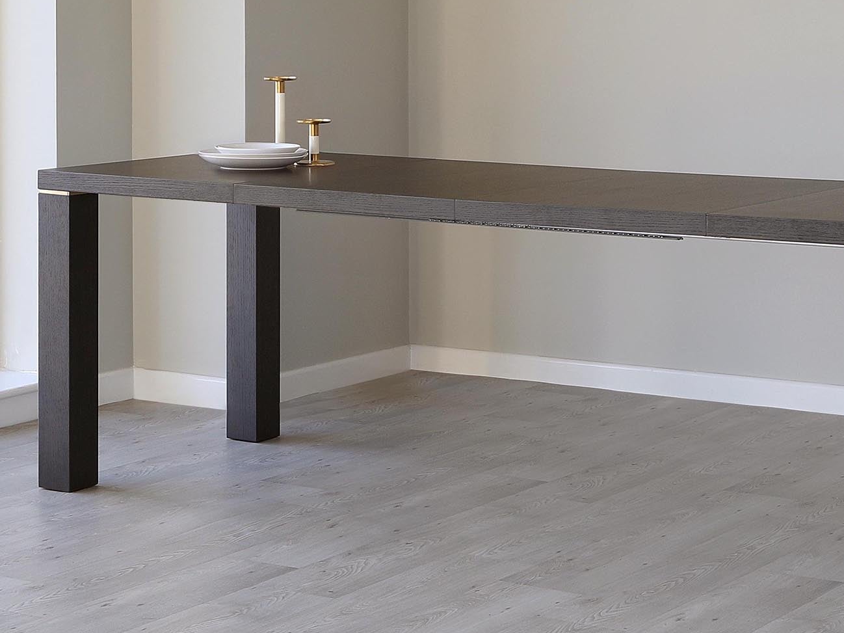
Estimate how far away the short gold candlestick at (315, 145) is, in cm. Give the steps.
Edges: (314, 117), (318, 167)
Real size ≈ 12.0 cm
Size in the image = √((318 - 314)² + (167 - 117)²) = 50 px
Focal length ≈ 1680 px
Distance = focal length · real size / size in the image = 1680 · 12.0 / 50 = 403.2 cm
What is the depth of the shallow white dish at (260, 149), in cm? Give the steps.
Edges: (215, 146), (306, 150)
Real size ≈ 21.6 cm
Size in the image = √((306 - 215)² + (150 - 146)²) = 91 px
Distance = focal length · real size / size in the image = 1680 · 21.6 / 91 = 398.8 cm
